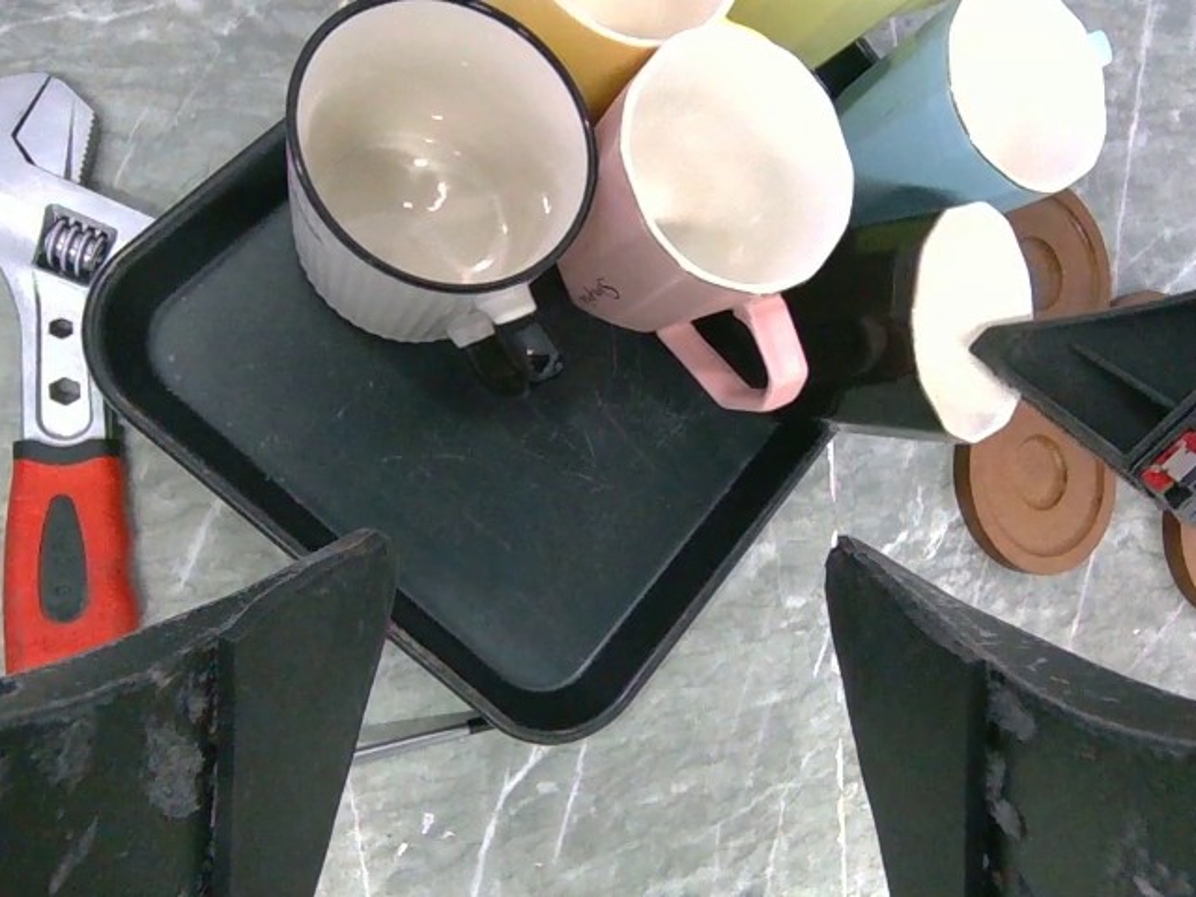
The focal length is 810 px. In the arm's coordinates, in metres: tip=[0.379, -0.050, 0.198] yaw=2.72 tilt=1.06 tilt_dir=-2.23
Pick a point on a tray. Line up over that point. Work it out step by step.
Tray: pixel (572, 503)
Spot straight below the gripper: (441, 550)
Offset right in the image ≈ 0.054 m
Offset up in the image ≈ 0.021 m
Image right, in the arm's axes = (cos(yaw), sin(yaw)) = (cos(2.72), sin(2.72)) = (-0.912, 0.409)
Image up, in the arm's axes = (-sin(yaw), cos(yaw)) = (-0.409, -0.912)
Move = offset right × image right + offset up × image up = 0.054 × (-0.912, 0.409) + 0.021 × (-0.409, -0.912) = (-0.058, 0.003) m
Target = tip + move = (0.379, -0.050) + (-0.058, 0.003) = (0.321, -0.047) m
Length of the move = √((-0.058)² + 0.003²) = 0.058 m
Already lined up (within 0.02 m)? 0.058 ≥ 0.02, so no
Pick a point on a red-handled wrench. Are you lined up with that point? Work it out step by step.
Red-handled wrench: pixel (10, 148)
Spot straight below the gripper: (441, 550)
Offset right in the image ≈ -0.147 m
Offset up in the image ≈ 0.127 m
Image right, in the arm's axes = (cos(yaw), sin(yaw)) = (cos(2.72), sin(2.72)) = (-0.912, 0.409)
Image up, in the arm's axes = (-sin(yaw), cos(yaw)) = (-0.409, -0.912)
Move = offset right × image right + offset up × image up = -0.147 × (-0.912, 0.409) + 0.127 × (-0.409, -0.912) = (0.082, -0.176) m
Target = tip + move = (0.379, -0.050) + (0.082, -0.176) = (0.461, -0.226) m
Length of the move = √(0.082² + (-0.176)²) = 0.194 m
Lined up (within 0.02 m)? 0.194 ≥ 0.02, so no
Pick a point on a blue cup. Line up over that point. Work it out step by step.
Blue cup: pixel (974, 116)
Spot straight below the gripper: (441, 550)
Offset right in the image ≈ 0.162 m
Offset up in the image ≈ 0.157 m
Image right, in the arm's axes = (cos(yaw), sin(yaw)) = (cos(2.72), sin(2.72)) = (-0.912, 0.409)
Image up, in the arm's axes = (-sin(yaw), cos(yaw)) = (-0.409, -0.912)
Move = offset right × image right + offset up × image up = 0.162 × (-0.912, 0.409) + 0.157 × (-0.409, -0.912) = (-0.212, -0.077) m
Target = tip + move = (0.379, -0.050) + (-0.212, -0.077) = (0.167, -0.127) m
Length of the move = √((-0.212)² + (-0.077)²) = 0.226 m
Already lined up (within 0.02 m)? 0.226 ≥ 0.02, so no
